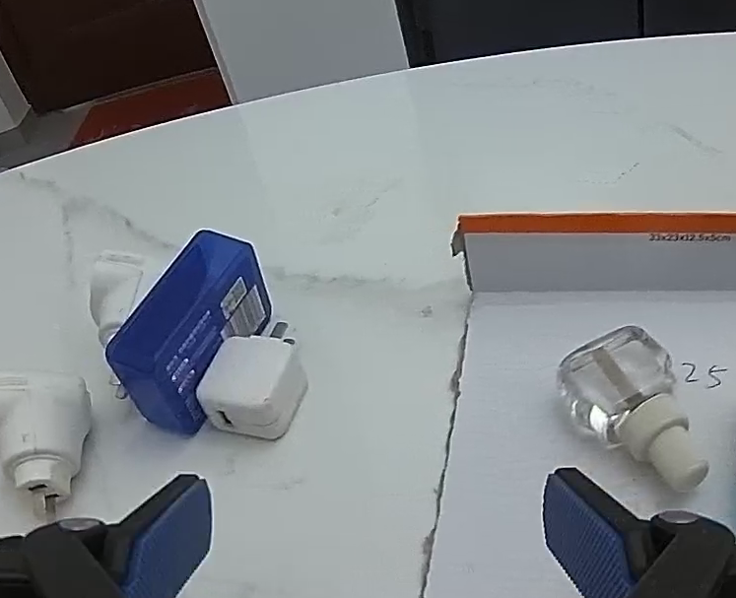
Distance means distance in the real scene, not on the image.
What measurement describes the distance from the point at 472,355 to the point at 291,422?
0.300 feet

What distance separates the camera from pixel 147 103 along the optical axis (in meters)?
2.258

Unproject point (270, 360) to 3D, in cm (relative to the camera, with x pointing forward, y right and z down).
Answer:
(33.9, -4.5, 2.8)

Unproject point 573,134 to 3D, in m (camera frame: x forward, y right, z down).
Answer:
(0.459, 0.134, -0.108)

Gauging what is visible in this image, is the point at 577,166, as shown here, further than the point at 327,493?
Yes

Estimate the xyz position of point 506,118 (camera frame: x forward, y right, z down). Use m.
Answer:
(0.489, 0.095, -0.124)

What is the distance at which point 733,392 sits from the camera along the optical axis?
29.5 centimetres

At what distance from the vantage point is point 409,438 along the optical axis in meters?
0.324

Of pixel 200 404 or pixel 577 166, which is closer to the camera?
pixel 200 404

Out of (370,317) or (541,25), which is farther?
(541,25)

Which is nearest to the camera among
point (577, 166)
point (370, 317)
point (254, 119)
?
point (370, 317)

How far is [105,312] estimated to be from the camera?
14.47 inches

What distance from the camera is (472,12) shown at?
1.278 m

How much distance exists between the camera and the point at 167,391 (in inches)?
12.86

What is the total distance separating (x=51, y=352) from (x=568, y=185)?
1.076 feet

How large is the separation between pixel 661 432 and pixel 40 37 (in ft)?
8.106

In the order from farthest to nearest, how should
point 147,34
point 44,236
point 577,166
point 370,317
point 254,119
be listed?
point 147,34 > point 254,119 > point 44,236 > point 577,166 > point 370,317

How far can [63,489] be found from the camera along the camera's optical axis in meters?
0.323

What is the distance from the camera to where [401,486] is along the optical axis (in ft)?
1.008

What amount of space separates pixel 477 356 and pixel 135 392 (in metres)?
0.163

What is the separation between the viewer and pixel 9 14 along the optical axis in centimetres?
213.2

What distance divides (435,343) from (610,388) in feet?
0.328

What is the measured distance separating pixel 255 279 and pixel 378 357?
74 mm
